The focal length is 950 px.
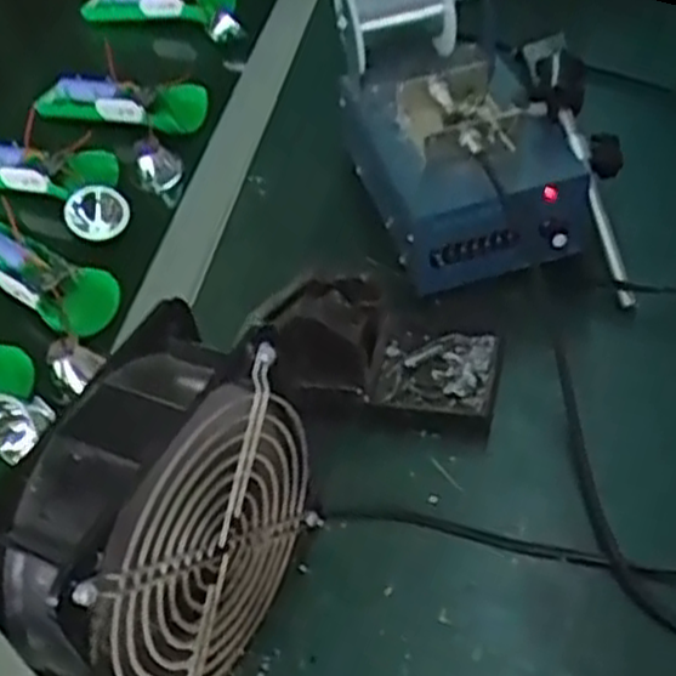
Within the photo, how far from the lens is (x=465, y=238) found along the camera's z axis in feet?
1.782

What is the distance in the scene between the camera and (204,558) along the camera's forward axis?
381 millimetres

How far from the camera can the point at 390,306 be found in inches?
20.98

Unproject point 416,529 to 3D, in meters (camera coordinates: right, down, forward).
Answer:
(0.040, 0.096, 0.471)

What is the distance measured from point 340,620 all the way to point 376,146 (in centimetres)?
25.1

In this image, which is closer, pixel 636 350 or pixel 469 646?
pixel 469 646

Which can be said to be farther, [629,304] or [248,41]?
[248,41]

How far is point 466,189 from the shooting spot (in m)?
0.491

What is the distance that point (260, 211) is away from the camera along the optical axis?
0.607 m

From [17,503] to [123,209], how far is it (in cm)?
28.7

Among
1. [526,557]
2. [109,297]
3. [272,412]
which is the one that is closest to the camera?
[272,412]

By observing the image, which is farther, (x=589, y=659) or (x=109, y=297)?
(x=109, y=297)

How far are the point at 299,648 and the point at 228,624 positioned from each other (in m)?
0.042

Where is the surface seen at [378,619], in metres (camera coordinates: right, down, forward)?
(0.019, 0.132, 0.441)

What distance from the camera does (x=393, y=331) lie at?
531 mm

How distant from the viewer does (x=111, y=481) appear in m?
0.338

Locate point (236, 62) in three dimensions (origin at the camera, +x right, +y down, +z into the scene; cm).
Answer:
(-7.1, -19.1, 66.1)

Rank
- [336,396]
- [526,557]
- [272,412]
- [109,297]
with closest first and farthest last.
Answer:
[272,412], [526,557], [336,396], [109,297]

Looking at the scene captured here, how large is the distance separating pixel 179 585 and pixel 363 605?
0.112 meters

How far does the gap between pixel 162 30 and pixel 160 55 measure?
1.7 cm

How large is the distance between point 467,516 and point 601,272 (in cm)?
15.7

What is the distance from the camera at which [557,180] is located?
19.75 inches

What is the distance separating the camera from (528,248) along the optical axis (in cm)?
52.9
